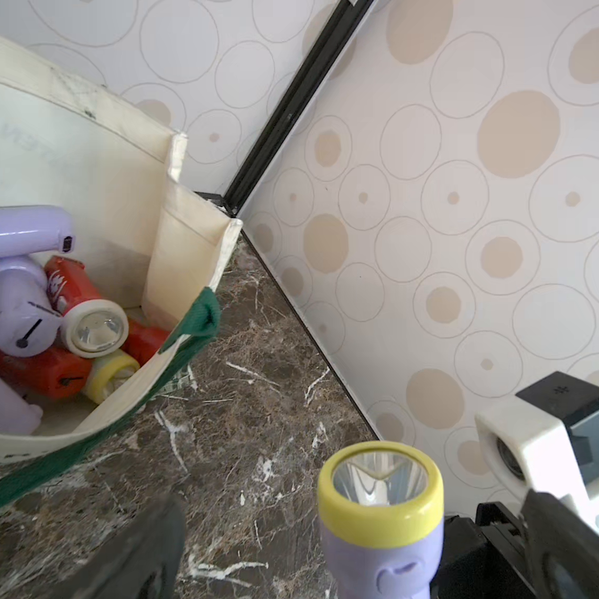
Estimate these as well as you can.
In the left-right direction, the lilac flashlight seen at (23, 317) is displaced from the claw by 23.1 centimeters to the left.
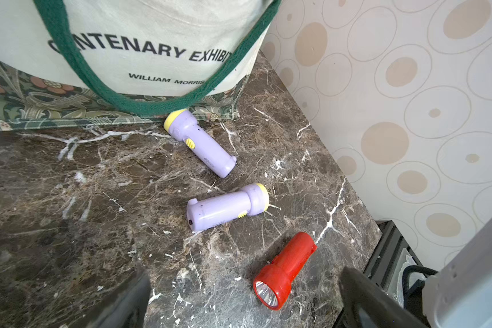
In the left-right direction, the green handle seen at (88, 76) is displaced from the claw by 11.6 centimeters to the left.
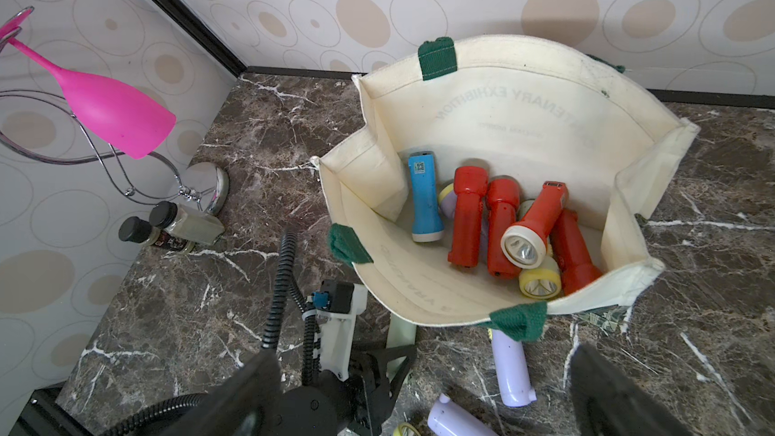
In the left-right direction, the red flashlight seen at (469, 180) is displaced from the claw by 5.6 centimeters to the right.
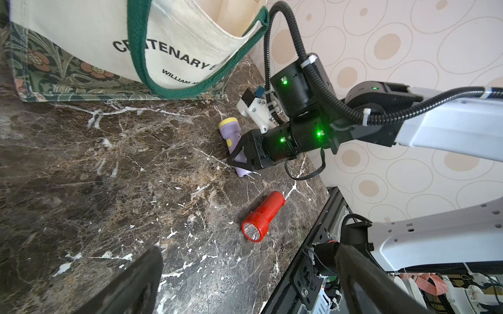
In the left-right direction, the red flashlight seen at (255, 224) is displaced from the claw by 1.2 centimeters to the right.
